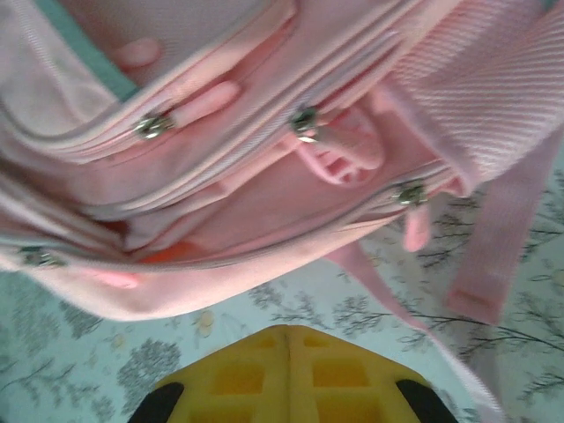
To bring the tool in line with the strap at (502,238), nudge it right.
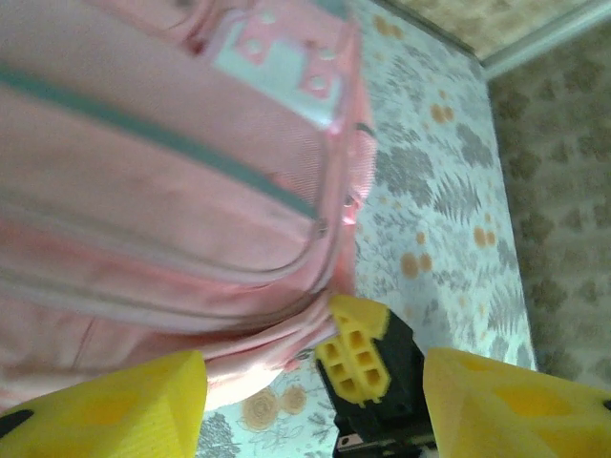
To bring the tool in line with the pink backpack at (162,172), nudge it left.
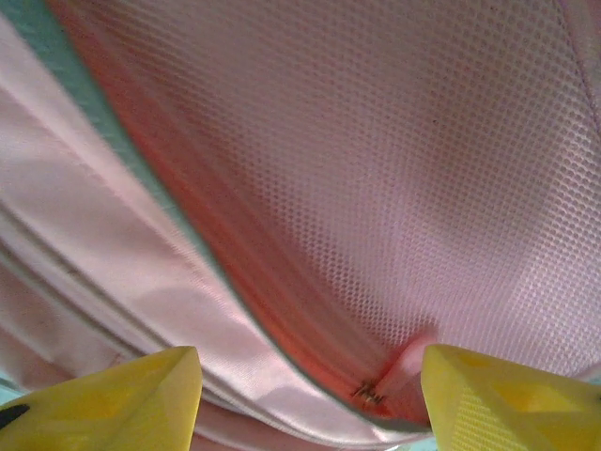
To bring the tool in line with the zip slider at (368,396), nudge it right.
